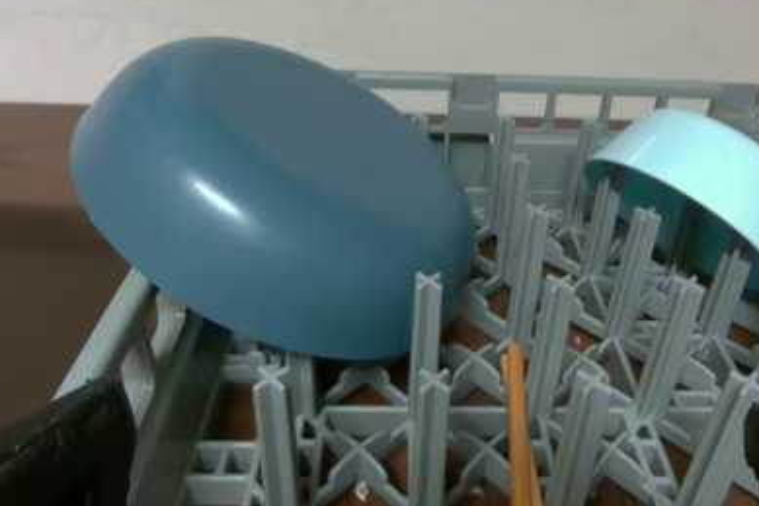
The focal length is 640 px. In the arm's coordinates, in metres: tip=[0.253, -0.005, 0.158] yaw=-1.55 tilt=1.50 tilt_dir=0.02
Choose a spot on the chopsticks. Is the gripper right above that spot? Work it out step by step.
Chopsticks: pixel (519, 458)
Going straight down, the gripper lands: below the image
Error right in the image ≈ 0.038 m
Error up in the image ≈ 0.106 m
Image right, in the arm's axes = (cos(yaw), sin(yaw)) = (cos(-1.55), sin(-1.55)) = (0.021, -1.000)
Image up, in the arm's axes = (-sin(yaw), cos(yaw)) = (1.000, 0.021)
Move = error right × image right + error up × image up = 0.038 × (0.021, -1.000) + 0.106 × (1.000, 0.021) = (0.107, -0.036) m
Target = tip + move = (0.253, -0.005) + (0.107, -0.036) = (0.360, -0.041) m
Length of the move = √(0.107² + (-0.036)²) = 0.113 m
Lined up (within 0.02 m)? 0.113 ≥ 0.02, so no
